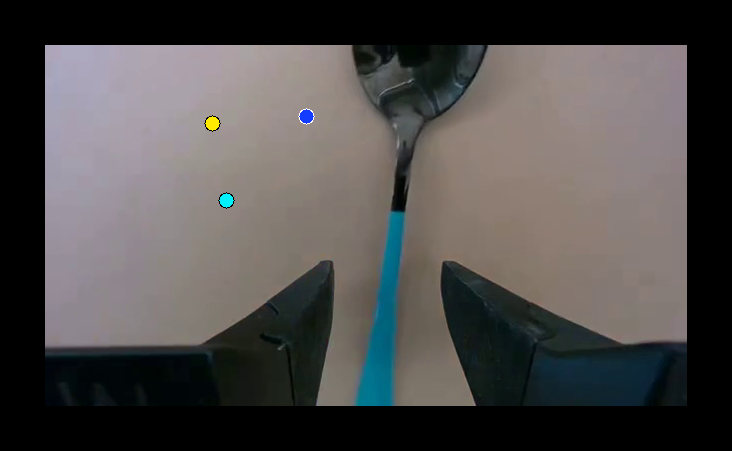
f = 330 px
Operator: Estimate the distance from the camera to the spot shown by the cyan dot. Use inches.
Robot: Depth: 4.9 inches.
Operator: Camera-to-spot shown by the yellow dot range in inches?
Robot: The spot shown by the yellow dot sits about 4.8 inches away.
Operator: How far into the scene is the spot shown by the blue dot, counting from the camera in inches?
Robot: Somewhere near 4.7 inches.
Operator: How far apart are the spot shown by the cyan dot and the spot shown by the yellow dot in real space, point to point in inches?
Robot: They're about 1.2 inches apart.
